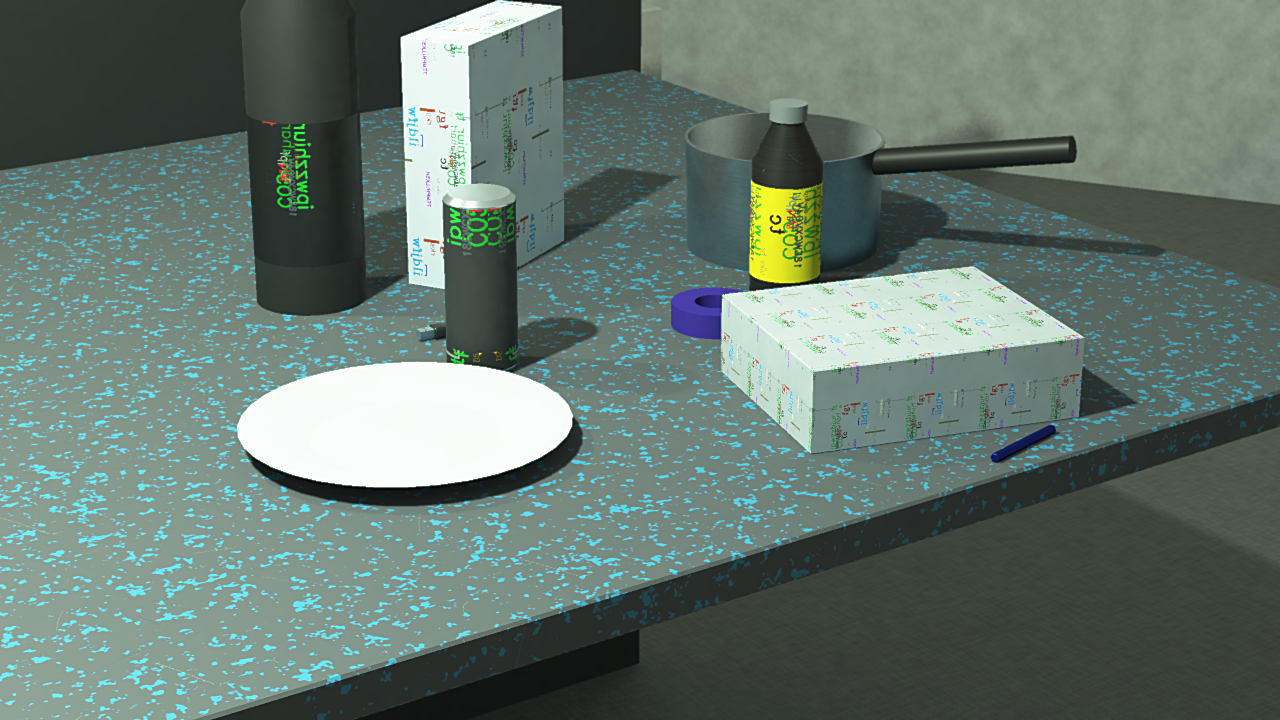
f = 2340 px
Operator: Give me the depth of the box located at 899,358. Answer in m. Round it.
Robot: Close to 1.6 m.
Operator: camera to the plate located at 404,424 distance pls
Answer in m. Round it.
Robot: I'd say 1.6 m.
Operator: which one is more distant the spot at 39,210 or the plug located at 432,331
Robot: The spot at 39,210 is further.
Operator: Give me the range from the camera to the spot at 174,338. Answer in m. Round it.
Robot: It's about 1.8 m away.
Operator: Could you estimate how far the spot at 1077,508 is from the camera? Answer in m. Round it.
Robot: Its depth is about 3.3 m.
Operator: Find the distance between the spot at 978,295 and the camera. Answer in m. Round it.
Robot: The depth is 1.7 m.
